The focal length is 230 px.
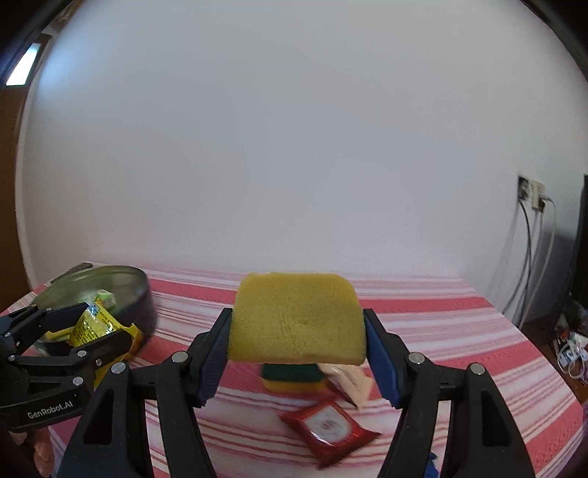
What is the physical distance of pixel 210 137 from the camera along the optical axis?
0.43 meters

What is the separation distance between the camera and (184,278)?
0.45 metres

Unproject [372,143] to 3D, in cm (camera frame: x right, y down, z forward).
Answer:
(15.9, -21.2, 41.0)

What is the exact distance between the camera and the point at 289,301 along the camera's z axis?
4.61 inches

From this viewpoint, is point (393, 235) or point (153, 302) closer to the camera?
point (153, 302)

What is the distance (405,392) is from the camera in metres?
0.06

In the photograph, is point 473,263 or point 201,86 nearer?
point 201,86

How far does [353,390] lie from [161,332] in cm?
27.1

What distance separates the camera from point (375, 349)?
88 millimetres

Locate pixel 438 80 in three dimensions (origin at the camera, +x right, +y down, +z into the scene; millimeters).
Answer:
(332, -385, 334)

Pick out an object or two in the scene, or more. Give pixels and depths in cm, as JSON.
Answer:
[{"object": "green-and-yellow sponge", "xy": [294, 377], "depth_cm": 20.0}, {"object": "pale sachet", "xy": [353, 382], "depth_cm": 19.1}, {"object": "yellow sponge", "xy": [298, 320], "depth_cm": 10.9}, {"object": "red packet", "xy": [327, 430], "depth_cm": 13.4}, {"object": "bowl", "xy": [143, 294], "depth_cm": 26.4}, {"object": "red-and-white striped cloth", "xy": [441, 331], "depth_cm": 28.5}]

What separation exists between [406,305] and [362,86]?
1.453 feet

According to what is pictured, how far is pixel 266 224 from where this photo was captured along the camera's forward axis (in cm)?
48.3

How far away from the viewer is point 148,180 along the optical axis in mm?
481

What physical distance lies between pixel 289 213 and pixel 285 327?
0.38m

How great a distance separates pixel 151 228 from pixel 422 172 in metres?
0.68

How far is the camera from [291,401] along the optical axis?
19.3 cm

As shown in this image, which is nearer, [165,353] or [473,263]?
[165,353]
